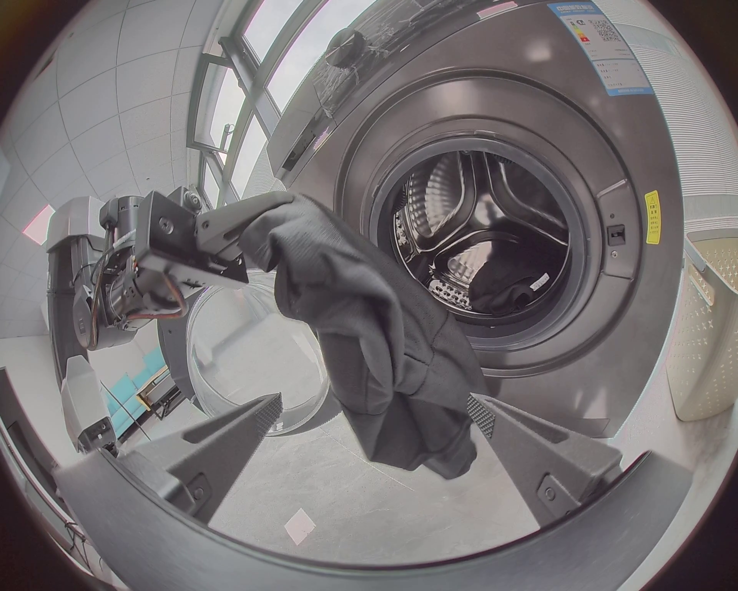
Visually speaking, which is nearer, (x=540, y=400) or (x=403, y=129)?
(x=403, y=129)

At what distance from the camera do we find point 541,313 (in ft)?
0.748

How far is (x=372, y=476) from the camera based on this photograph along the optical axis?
0.432 meters

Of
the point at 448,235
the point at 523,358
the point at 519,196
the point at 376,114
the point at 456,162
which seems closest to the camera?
the point at 376,114

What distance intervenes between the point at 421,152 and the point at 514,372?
14.50 inches

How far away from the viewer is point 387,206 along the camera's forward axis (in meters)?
0.290

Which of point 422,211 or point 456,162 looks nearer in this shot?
point 456,162

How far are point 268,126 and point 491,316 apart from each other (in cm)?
172.7

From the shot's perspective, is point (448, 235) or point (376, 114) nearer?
point (376, 114)

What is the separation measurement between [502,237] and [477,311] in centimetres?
23.5

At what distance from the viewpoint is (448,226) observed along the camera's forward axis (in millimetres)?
515

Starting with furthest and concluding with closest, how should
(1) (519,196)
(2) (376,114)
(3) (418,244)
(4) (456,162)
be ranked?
(3) (418,244)
(4) (456,162)
(1) (519,196)
(2) (376,114)

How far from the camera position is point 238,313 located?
29.4 centimetres

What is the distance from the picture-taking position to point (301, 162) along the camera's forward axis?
31.5 cm

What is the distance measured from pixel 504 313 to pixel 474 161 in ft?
1.144

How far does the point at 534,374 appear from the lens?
0.848ft

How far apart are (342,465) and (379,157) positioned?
2.522 ft

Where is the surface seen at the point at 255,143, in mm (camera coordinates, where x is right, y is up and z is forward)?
(-1051, 1392, 1402)

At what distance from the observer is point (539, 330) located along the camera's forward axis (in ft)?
0.749

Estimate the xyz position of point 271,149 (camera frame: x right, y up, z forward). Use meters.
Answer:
(-0.204, 0.305, 0.333)

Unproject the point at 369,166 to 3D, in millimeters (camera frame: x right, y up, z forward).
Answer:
(0, 185, 257)

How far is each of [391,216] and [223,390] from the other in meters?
0.460

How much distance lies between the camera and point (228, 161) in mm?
1747
